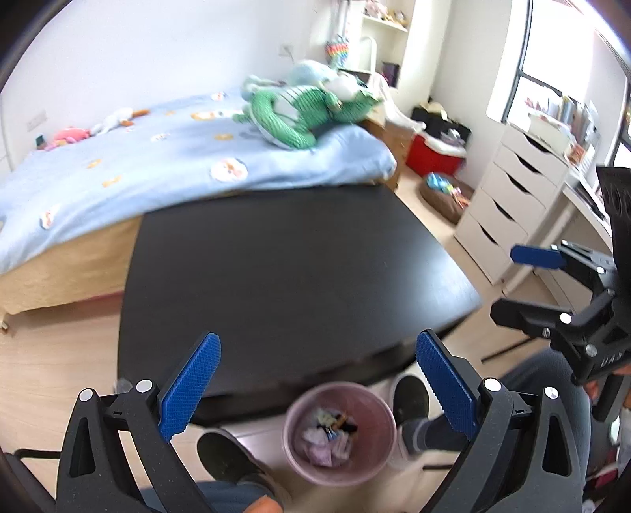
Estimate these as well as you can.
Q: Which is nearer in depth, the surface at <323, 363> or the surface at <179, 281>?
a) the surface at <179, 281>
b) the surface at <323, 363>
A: b
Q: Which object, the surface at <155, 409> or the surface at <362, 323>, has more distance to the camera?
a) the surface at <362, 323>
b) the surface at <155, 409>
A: a
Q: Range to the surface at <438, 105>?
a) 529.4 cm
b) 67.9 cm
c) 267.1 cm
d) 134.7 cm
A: d
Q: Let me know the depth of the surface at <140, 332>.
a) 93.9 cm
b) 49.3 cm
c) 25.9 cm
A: c
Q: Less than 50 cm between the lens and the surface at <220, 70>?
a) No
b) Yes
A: a
